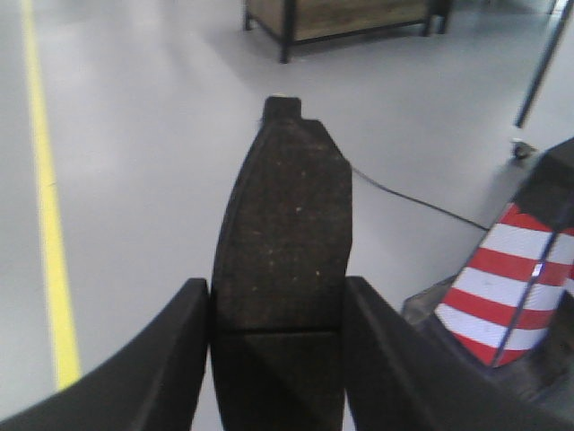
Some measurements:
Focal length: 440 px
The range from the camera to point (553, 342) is 114.7 cm.
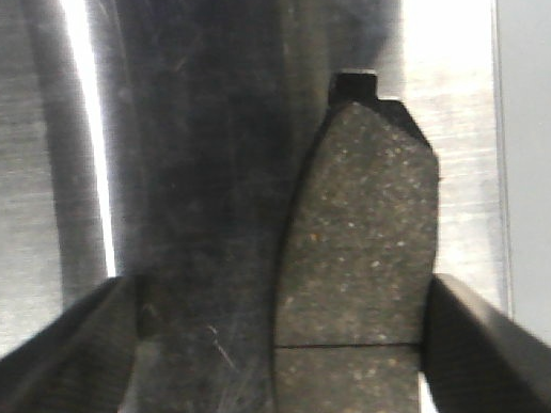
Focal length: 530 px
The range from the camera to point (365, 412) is 12.2 cm.
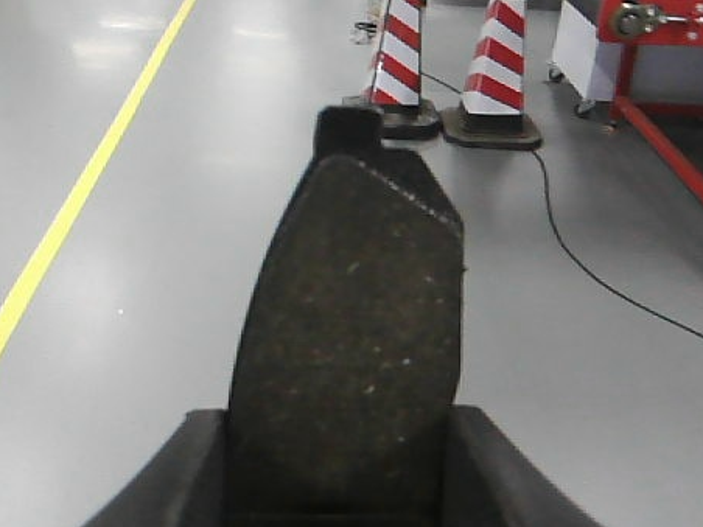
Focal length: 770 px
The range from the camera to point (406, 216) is 13.0 cm.
